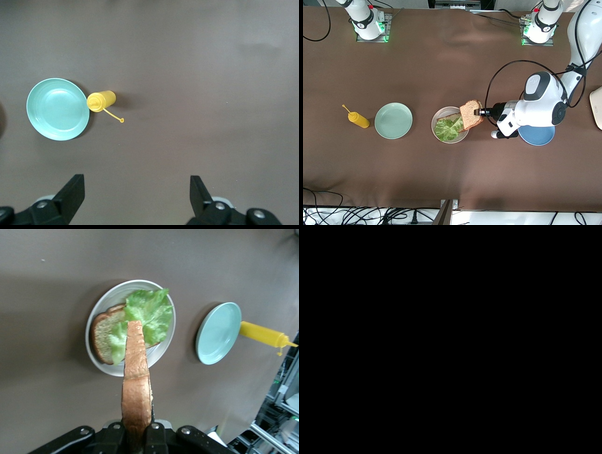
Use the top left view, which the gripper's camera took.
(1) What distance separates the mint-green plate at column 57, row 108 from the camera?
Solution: 58.3 centimetres
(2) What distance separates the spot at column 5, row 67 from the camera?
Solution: 56.6 centimetres
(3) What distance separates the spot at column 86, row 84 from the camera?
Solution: 57.3 centimetres
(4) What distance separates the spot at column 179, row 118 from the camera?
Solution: 59.2 centimetres
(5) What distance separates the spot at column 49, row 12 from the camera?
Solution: 53.5 centimetres
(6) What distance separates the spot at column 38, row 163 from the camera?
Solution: 62.4 centimetres
